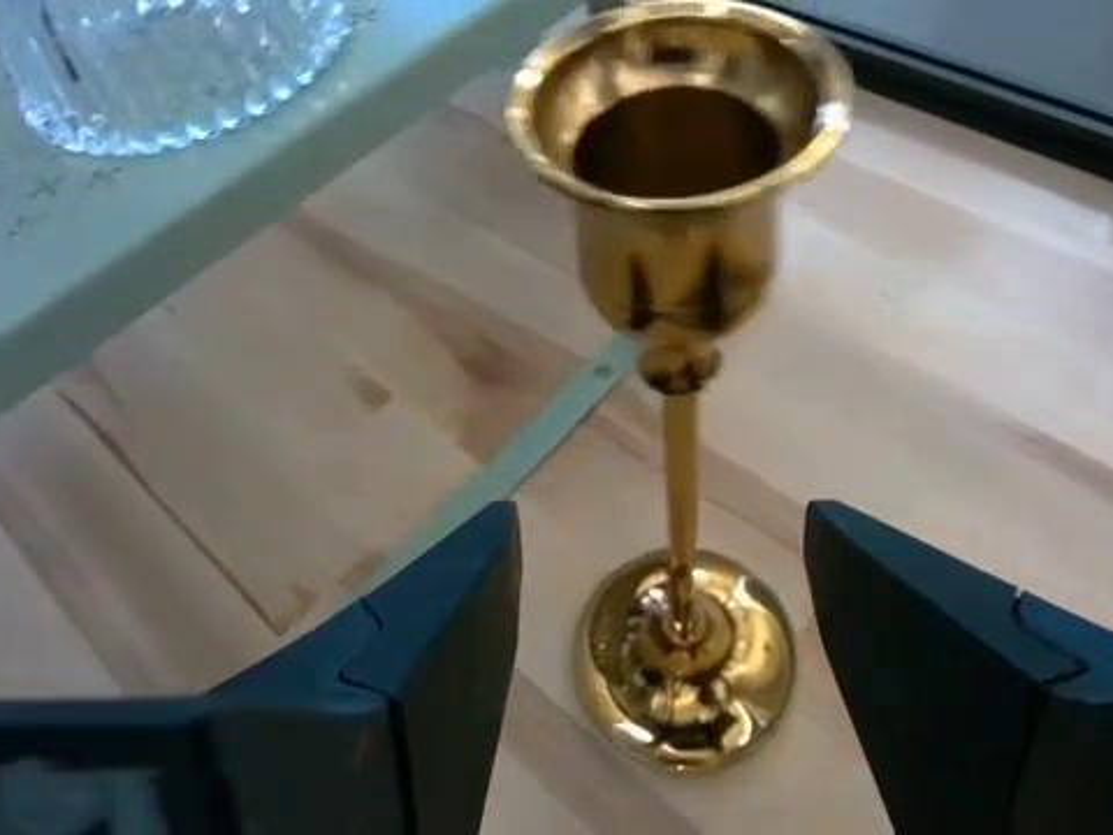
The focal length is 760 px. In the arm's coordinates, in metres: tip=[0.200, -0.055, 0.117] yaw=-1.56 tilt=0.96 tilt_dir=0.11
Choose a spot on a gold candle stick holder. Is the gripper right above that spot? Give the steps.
Gold candle stick holder: at (678, 277)
Going straight down, the gripper lands at: (705, 729)
Gap right in the picture: about 0.002 m
Gap up in the picture: about 0.011 m
Picture right, in the arm's axes = (cos(yaw), sin(yaw)) = (cos(-1.56), sin(-1.56)) = (0.011, -1.000)
Picture up, in the arm's axes = (-sin(yaw), cos(yaw)) = (1.000, 0.011)
Move = gap right * picture right + gap up * picture up = 0.002 * (0.011, -1.000) + 0.011 * (1.000, 0.011) = (0.011, -0.002) m
Goal = tip + move = (0.200, -0.055) + (0.011, -0.002) = (0.211, -0.057) m
Length of the move = sqrt(0.011^2 + (-0.002)^2) = 0.011 m
Lined up (within 0.02 m)? 0.011 < 0.02, so yes
